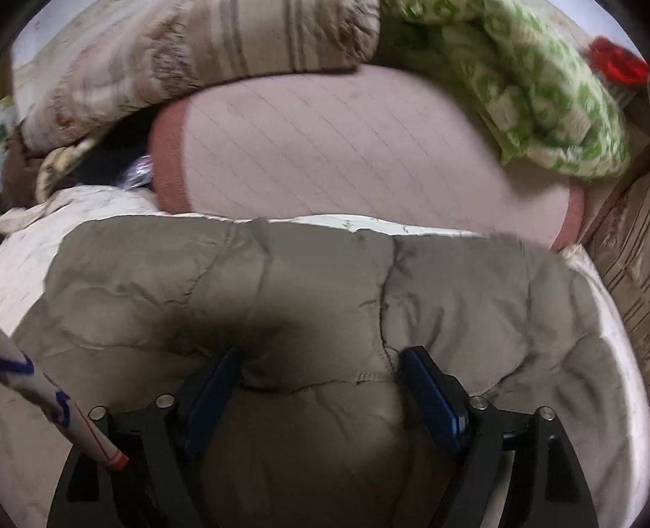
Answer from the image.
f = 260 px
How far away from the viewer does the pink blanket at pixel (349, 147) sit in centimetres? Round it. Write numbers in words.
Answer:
thirty centimetres
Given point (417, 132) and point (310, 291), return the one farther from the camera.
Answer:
point (417, 132)
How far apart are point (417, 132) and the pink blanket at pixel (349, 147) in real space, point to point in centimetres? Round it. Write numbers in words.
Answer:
nine centimetres
